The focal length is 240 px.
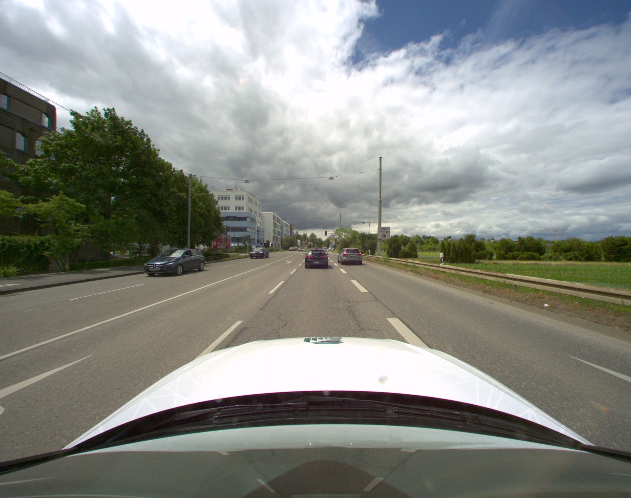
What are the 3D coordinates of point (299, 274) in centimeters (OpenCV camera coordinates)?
(-114, 153, 1342)

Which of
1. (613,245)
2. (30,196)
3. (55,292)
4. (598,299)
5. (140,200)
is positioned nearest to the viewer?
(598,299)

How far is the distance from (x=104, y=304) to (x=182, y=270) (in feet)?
25.9

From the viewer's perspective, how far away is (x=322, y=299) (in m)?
6.94

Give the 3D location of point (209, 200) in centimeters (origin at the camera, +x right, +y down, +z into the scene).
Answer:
(-1684, -703, 3600)

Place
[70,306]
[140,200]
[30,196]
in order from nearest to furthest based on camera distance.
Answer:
[70,306] → [140,200] → [30,196]

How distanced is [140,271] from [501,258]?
2347 inches

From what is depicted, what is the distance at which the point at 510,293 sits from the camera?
242 inches

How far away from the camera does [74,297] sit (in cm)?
782

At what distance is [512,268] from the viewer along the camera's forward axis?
31140 mm

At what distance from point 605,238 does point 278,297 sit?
75.9 m

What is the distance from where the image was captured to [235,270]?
16.5 meters

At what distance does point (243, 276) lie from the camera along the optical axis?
12864 millimetres

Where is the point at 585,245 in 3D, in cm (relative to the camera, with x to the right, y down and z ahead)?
(5547, -35, 4928)

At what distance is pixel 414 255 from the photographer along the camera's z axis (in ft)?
162

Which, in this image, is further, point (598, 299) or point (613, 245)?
point (613, 245)

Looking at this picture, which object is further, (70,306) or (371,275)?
(371,275)

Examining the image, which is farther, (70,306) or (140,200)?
(140,200)

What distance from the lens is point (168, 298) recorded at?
729cm

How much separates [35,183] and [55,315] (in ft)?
64.9

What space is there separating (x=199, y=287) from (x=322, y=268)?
9.84 metres

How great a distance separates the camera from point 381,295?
7442mm

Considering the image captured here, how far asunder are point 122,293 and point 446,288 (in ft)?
38.0
